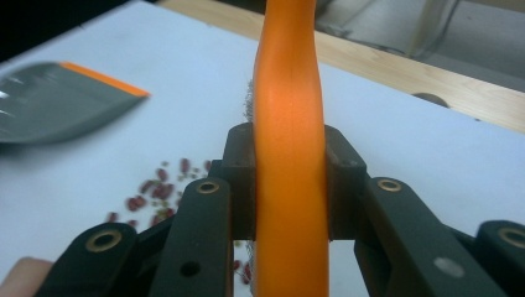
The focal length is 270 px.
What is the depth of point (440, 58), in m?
1.386
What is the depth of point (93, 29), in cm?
46.8
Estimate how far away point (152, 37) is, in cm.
43.7
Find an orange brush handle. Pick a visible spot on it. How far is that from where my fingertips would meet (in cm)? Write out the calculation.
Where the fingertips would meet: at (283, 164), depth ≈ 11.2 cm
Orange brush handle: at (290, 255), depth ≈ 7.9 cm
Forward = object depth − fingertip depth = 7.9 − 11.2 = -3.3 cm
Right of the fingertips ≈ -0.1 cm
Down from the fingertips ≈ 2.5 cm
Straight-line distance = √(forward² + right² + down²) = √((-3.3)² + (-0.1)² + 2.5²) = 4.1 cm
